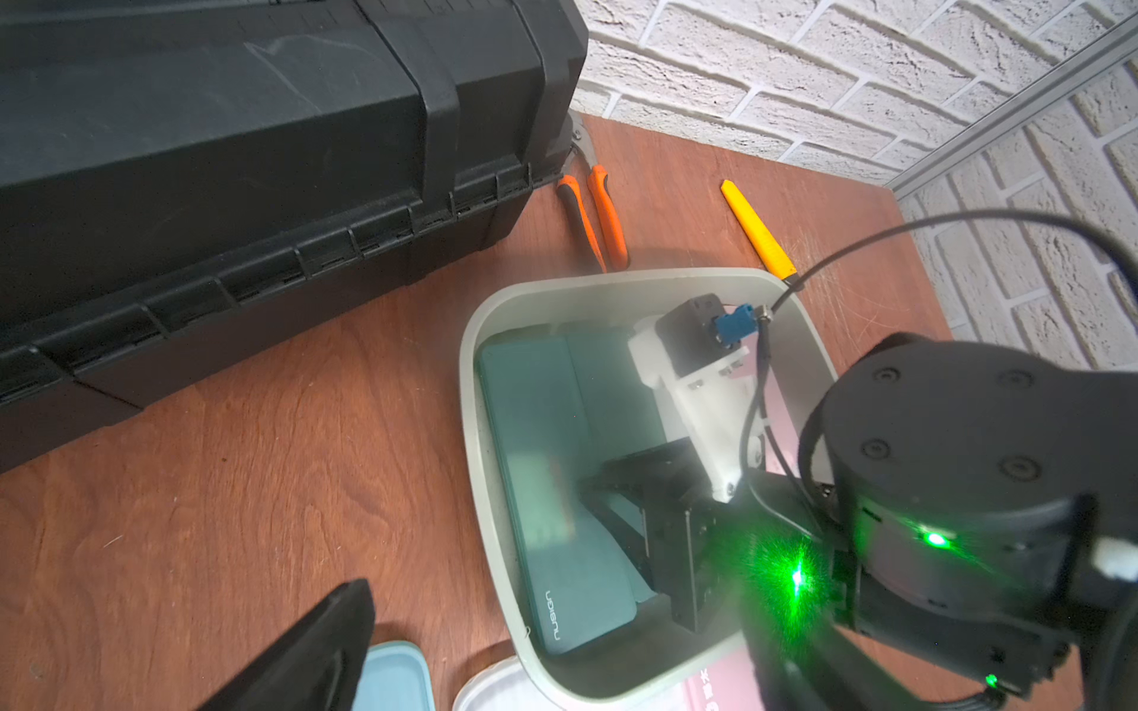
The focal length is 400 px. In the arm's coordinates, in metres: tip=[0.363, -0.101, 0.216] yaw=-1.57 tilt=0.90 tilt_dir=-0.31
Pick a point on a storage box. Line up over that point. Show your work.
Storage box: pixel (646, 655)
Going straight down, the gripper lands at: (451, 551)
Error right in the picture ≈ 0.122 m
Error up in the picture ≈ -0.057 m
Picture right, in the arm's axes = (cos(yaw), sin(yaw)) = (cos(-1.57), sin(-1.57)) = (0.001, -1.000)
Picture up, in the arm's axes = (-sin(yaw), cos(yaw)) = (1.000, 0.001)
Move = error right × picture right + error up × picture up = 0.122 × (0.001, -1.000) + (-0.057) × (1.000, 0.001) = (-0.057, -0.122) m
Goal = tip + move = (0.363, -0.101) + (-0.057, -0.122) = (0.306, -0.223) m
Length of the move = √((-0.057)² + (-0.122)²) = 0.135 m
Lined up to begin with (within 0.02 m)? 0.135 ≥ 0.02, so no
